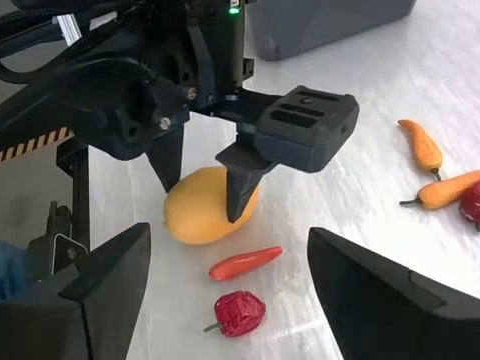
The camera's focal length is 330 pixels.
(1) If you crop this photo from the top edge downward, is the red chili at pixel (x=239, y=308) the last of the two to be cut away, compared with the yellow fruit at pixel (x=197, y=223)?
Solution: Yes
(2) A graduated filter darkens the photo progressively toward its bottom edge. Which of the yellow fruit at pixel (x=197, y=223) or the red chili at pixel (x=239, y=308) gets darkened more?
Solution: The red chili
